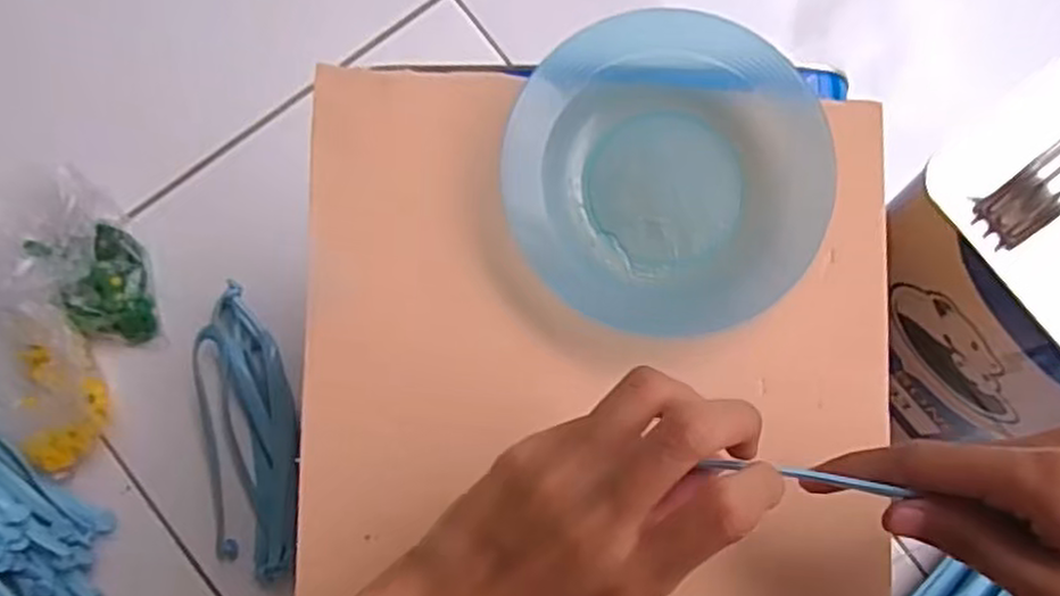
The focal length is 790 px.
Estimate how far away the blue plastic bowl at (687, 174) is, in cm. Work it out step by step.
Opposite edges: (499, 174), (835, 174)
Physical size ≈ 13.9 cm
Apparent size = 835 - 499 = 336 px
Depth = focal length * physical size / apparent size = 790 * 13.9 / 336 = 32.7 cm
